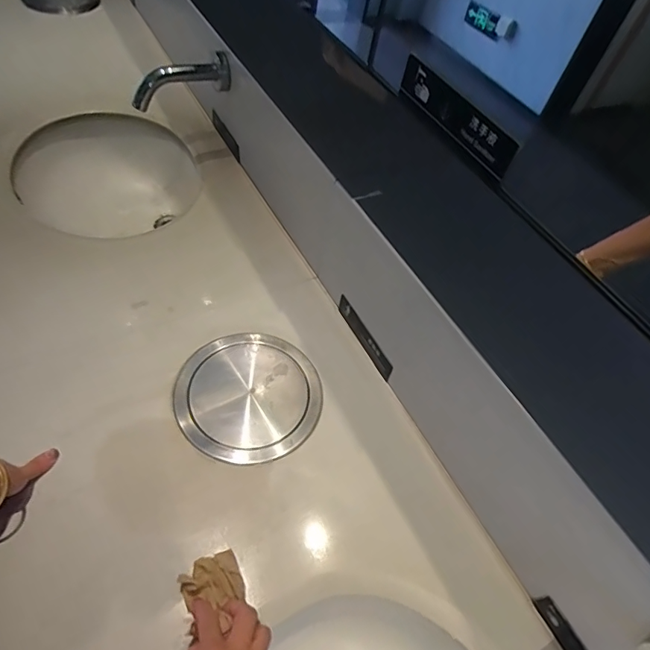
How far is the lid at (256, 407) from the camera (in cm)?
65.1
